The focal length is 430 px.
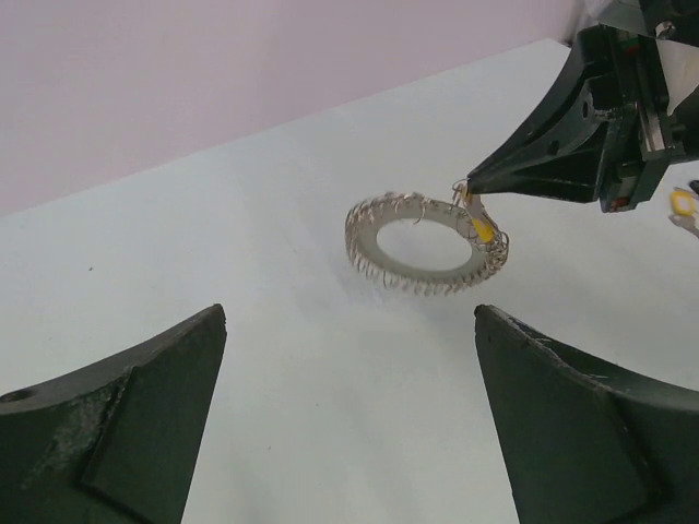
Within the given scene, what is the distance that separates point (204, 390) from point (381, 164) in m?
0.55

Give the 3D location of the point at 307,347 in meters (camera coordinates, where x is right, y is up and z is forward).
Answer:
(-0.050, -0.089, 0.461)

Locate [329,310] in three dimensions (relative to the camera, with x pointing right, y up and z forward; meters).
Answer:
(-0.027, -0.052, 0.489)

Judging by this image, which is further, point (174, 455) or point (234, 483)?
point (234, 483)

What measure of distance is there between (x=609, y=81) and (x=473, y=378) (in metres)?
0.30

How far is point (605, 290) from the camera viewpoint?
18.86 inches

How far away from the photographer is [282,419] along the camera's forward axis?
414mm

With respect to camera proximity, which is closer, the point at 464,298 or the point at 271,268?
the point at 464,298

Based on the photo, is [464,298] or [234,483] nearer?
[234,483]

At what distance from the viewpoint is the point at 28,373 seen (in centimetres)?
45.6

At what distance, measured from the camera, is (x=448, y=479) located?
1.220 ft

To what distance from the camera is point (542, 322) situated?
0.46 metres

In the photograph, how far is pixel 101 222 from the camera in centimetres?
59.3

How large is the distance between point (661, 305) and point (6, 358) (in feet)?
2.38

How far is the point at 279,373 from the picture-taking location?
0.44 m

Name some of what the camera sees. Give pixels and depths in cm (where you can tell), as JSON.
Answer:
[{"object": "yellow-headed key", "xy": [478, 229], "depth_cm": 32.0}, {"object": "ring", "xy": [372, 242]}]

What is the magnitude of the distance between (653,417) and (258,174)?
2.056 feet

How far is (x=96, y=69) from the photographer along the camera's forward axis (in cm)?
53.3
